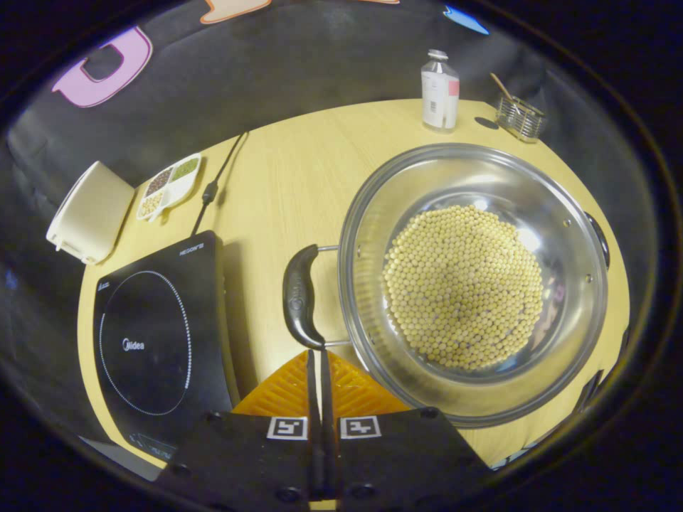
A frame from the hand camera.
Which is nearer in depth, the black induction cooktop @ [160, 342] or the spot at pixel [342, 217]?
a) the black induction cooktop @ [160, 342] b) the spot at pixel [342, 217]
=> a)
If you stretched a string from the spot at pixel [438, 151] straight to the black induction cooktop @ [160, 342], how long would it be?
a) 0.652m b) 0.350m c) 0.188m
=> b)
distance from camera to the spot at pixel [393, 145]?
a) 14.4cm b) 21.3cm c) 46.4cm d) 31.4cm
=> d)
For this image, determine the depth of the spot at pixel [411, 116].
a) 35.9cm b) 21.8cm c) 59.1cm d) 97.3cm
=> a)
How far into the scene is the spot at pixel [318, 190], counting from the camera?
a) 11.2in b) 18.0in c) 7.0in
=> a)
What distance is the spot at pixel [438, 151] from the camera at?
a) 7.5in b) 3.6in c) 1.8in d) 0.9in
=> a)
